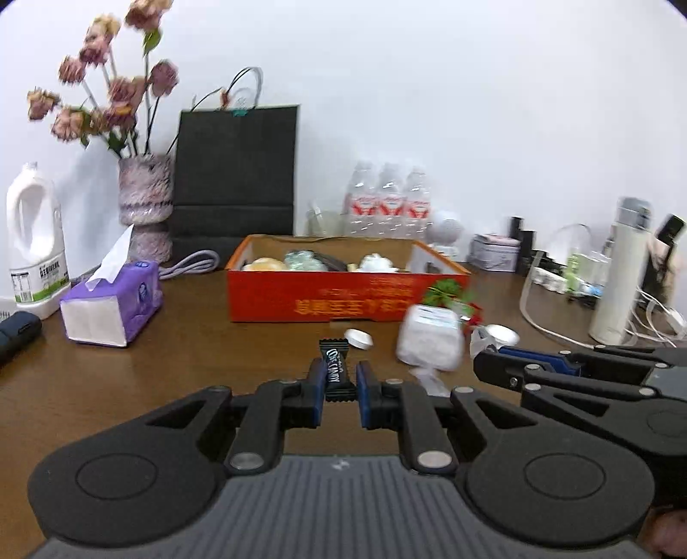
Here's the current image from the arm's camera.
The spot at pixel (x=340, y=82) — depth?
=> Approximately 0.616 meters
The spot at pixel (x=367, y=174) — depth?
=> Approximately 0.675 meters
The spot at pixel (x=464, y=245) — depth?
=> Approximately 0.778 meters
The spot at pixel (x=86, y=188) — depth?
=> Approximately 0.616 meters
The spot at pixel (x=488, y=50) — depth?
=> Approximately 0.601 meters
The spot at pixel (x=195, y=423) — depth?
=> Approximately 0.070 meters
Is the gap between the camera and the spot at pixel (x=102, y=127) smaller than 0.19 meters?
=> No
